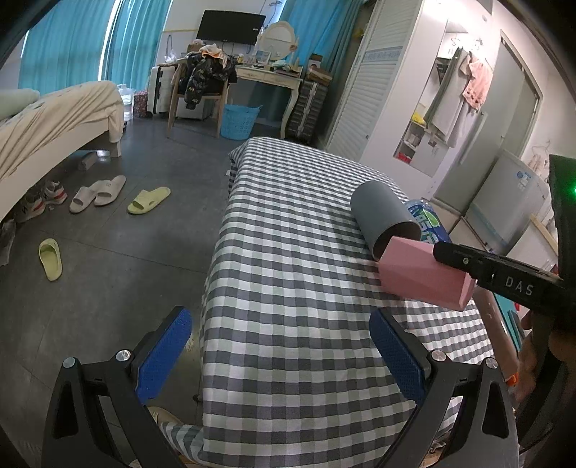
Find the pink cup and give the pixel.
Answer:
(417, 274)

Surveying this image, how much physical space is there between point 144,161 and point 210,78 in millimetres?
787

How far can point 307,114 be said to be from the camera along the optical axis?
79.79 inches

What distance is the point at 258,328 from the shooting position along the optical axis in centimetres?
16.4

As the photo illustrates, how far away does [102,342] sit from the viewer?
1.586ft

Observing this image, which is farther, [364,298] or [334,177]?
[334,177]

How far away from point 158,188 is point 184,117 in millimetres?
1585

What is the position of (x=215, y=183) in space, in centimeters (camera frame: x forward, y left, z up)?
(124.3, 38.2, 37.2)

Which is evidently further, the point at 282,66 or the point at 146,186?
the point at 282,66

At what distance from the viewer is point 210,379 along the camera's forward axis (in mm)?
125

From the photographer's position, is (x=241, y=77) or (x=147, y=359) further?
(x=241, y=77)

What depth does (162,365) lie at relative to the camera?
0.235 ft

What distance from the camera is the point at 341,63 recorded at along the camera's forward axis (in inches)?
71.58

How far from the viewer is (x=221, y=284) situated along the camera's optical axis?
0.600 ft

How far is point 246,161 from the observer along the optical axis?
0.359 metres

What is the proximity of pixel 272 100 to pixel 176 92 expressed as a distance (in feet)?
4.077

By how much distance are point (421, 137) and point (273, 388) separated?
5.110 feet

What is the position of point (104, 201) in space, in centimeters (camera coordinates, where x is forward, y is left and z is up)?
(84.7, 88.7, 22.8)
